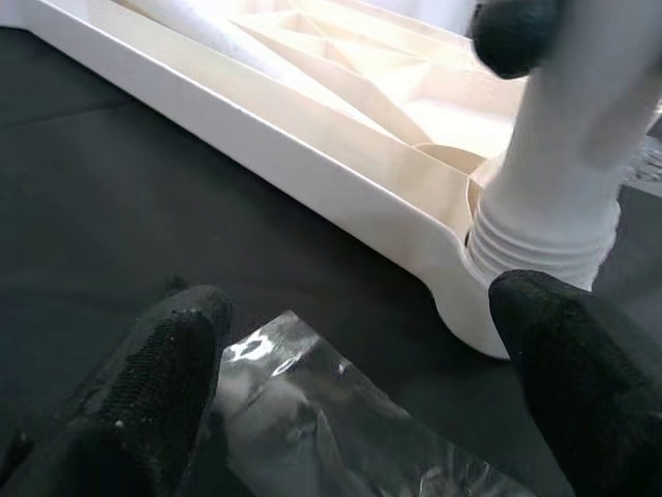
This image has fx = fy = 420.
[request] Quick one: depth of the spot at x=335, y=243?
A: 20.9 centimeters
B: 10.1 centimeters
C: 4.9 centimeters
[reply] A
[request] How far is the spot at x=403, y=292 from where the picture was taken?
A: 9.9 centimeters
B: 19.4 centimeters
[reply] B
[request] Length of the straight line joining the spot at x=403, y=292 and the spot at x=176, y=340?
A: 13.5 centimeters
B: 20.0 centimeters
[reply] A
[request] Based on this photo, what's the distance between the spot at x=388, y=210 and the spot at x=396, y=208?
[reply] 0.5 centimeters
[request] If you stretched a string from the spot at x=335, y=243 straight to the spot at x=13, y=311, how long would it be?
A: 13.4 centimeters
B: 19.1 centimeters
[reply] A
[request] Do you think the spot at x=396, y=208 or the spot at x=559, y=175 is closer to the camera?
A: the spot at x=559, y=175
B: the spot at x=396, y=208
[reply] A
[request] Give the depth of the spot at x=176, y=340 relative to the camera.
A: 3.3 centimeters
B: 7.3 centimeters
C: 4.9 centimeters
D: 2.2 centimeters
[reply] B
